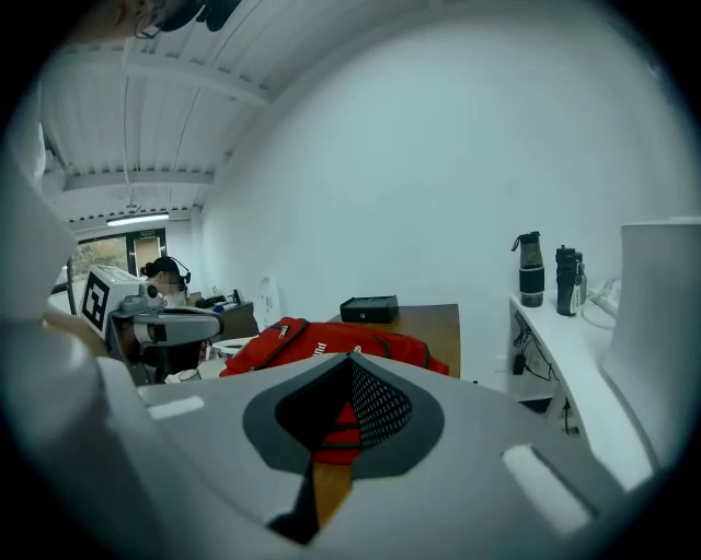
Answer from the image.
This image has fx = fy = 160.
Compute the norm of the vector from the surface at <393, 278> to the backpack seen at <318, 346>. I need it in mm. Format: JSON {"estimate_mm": 553}
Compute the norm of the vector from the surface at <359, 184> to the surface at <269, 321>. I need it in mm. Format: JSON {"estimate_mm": 1276}
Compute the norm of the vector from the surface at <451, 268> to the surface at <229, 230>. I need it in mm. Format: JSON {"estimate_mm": 2272}
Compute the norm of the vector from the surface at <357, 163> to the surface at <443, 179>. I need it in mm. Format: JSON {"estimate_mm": 444}
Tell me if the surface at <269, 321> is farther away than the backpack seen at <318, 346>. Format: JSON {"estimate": true}
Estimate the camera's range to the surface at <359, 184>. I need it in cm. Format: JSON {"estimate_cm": 79.3}
